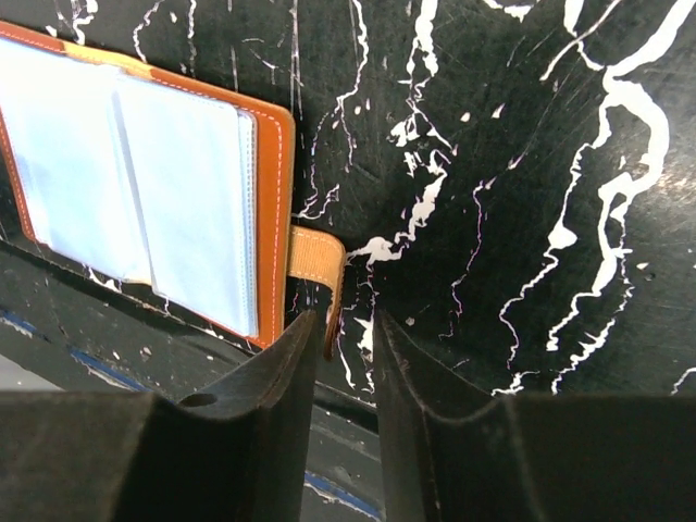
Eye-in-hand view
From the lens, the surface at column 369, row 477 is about 22 centimeters away.
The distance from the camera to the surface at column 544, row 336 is 14 centimeters.
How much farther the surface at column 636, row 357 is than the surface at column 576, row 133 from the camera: 2 centimeters.
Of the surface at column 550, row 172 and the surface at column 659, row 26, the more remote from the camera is the surface at column 550, row 172.
